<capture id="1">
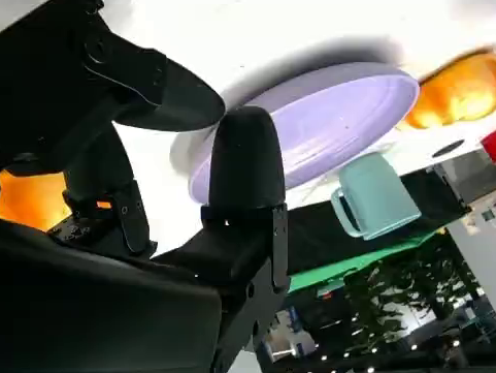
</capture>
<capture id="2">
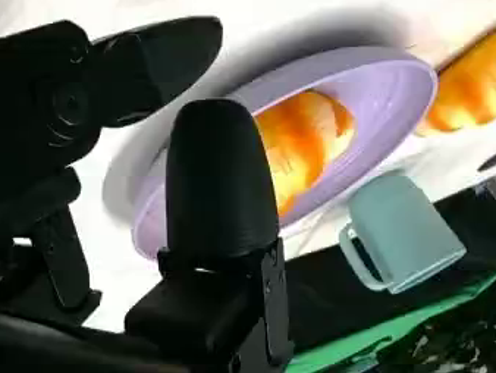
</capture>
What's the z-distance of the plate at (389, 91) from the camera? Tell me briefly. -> About 357 mm.
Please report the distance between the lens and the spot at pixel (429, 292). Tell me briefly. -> The camera is 1079 mm from the spot at pixel (429, 292).
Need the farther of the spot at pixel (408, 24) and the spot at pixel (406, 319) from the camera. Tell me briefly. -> The spot at pixel (406, 319) is deeper.
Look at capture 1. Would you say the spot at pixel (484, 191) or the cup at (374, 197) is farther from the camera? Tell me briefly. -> The spot at pixel (484, 191).
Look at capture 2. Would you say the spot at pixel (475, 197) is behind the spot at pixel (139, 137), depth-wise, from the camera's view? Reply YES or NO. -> YES.
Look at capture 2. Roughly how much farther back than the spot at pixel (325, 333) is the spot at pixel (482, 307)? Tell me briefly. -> Something like 3073 mm.
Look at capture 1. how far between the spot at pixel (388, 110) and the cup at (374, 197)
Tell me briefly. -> I get 178 mm.
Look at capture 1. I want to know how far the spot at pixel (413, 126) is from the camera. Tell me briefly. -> Estimated at 389 mm.
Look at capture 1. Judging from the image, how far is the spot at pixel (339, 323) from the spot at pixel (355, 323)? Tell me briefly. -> Straight line: 149 mm.
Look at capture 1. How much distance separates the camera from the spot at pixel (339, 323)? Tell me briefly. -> It's 3958 mm away.
